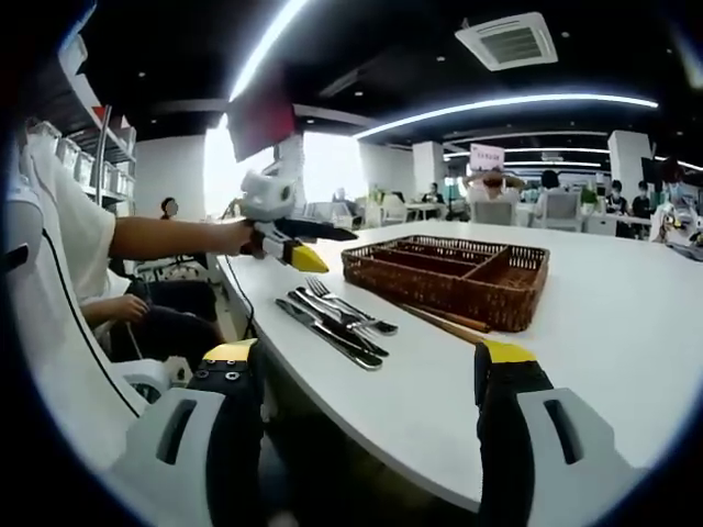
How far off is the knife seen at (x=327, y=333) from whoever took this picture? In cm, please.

25.6 centimetres.

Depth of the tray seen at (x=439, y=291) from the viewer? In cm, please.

28.8 centimetres.

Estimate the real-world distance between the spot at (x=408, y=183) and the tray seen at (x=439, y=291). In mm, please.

6336 millimetres.

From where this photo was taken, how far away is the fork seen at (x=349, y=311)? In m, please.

0.311 metres.

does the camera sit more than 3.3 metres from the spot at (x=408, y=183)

Yes.

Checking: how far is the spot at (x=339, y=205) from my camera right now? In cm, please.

439.2 centimetres.

